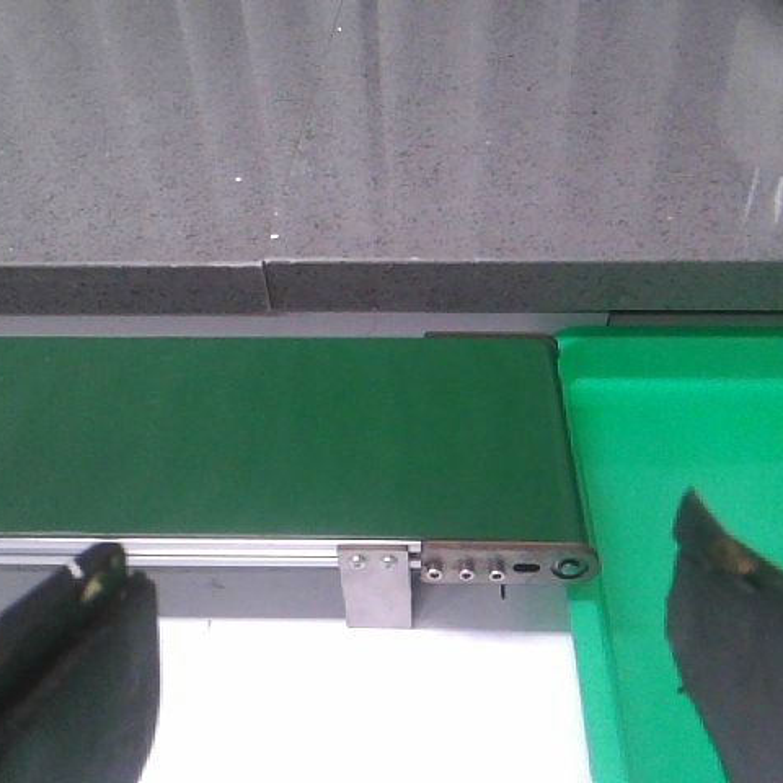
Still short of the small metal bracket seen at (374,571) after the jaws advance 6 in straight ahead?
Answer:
yes
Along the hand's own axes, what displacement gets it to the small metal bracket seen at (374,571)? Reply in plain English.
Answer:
It's 0.5 in left, 6.0 in down and 8.9 in forward in the gripper's frame.
